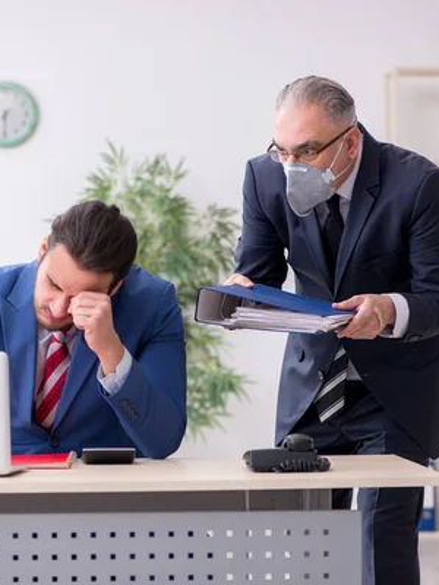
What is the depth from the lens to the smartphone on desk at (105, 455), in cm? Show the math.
Edges: (80, 456), (136, 456)
Actual size across the view ≈ 11.9 cm
Size in pixels = 136 − 80 = 56 px
Focal length ≈ 1130 px
Distance from the camera = focal length × actual size / size in pixels = 1130 × 11.9 / 56 = 240.1 cm
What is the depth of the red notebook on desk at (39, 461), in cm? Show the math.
Edges: (11, 463), (75, 460)
Actual size across the view ≈ 13.6 cm
Size in pixels = √((75 − 11)² + (463 − 460)²) = 64 px
Distance from the camera = focal length × actual size / size in pixels = 1130 × 13.6 / 64 = 240.1 cm
